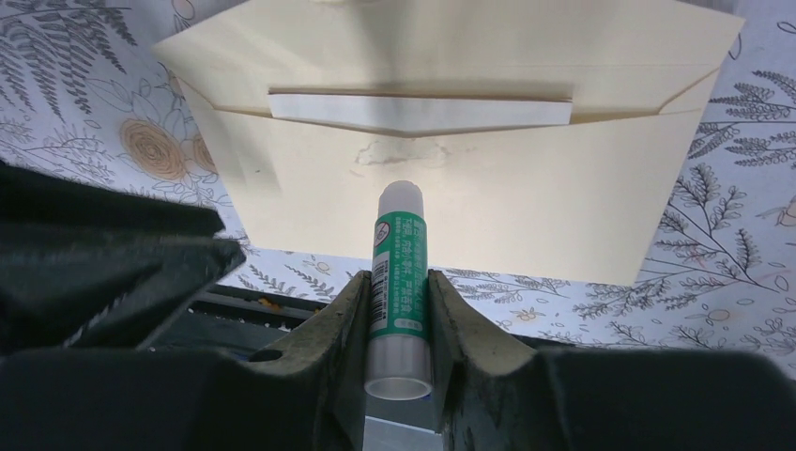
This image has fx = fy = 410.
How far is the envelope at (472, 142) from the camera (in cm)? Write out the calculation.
Actual size ≈ 22.1 cm
Endpoints: (206, 142), (690, 142)
Size in the image = 690 - 206 = 484 px
Distance = focal length · actual size / size in the image = 410 · 22.1 / 484 = 18.7 cm
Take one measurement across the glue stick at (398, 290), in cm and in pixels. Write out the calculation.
Actual size ≈ 1.7 cm
Endpoints: (372, 290), (426, 290)
Size in the image = 426 - 372 = 54 px
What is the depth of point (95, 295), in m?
0.150
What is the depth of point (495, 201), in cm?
19.4
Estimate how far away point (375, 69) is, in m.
0.165
